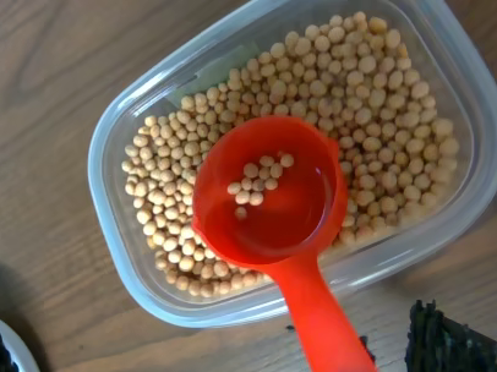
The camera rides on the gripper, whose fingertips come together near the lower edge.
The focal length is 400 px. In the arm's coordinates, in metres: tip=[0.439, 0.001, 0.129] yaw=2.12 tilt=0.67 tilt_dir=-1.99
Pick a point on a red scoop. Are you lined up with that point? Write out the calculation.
Red scoop: at (272, 242)
Where the gripper would land if lowered vertically: (269, 323)
Gap right in the picture ≈ -0.001 m
Gap up in the picture ≈ 0.032 m
Picture right, in the arm's axes = (cos(yaw), sin(yaw)) = (cos(2.12), sin(2.12)) = (-0.522, 0.853)
Picture up, in the arm's axes = (-sin(yaw), cos(yaw)) = (-0.853, -0.522)
Move = gap right × picture right + gap up × picture up = -0.001 × (-0.522, 0.853) + 0.032 × (-0.853, -0.522) = (-0.027, -0.018) m
New position = tip + move = (0.439, 0.001) + (-0.027, -0.018) = (0.412, -0.017) m
Distance to move = √((-0.027)² + (-0.018)²) = 0.032 m
Lined up (within 0.02 m)? 0.032 ≥ 0.02, so no
